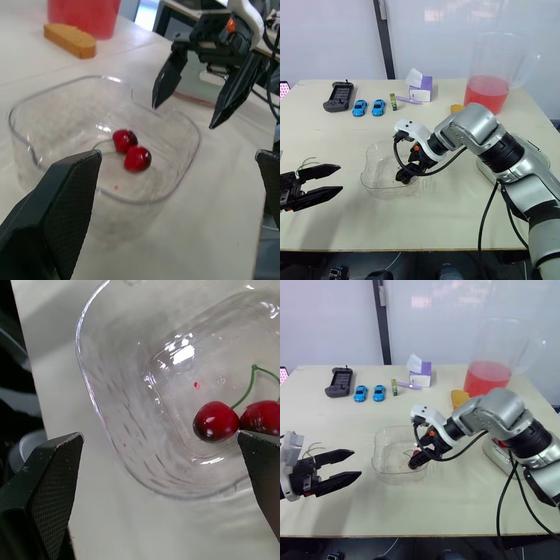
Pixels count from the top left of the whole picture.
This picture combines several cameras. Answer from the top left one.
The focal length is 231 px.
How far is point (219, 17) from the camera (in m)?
0.217
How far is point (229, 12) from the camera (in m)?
0.214
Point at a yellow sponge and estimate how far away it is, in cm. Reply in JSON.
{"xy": [69, 39], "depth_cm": 45.2}
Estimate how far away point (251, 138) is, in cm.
43.9
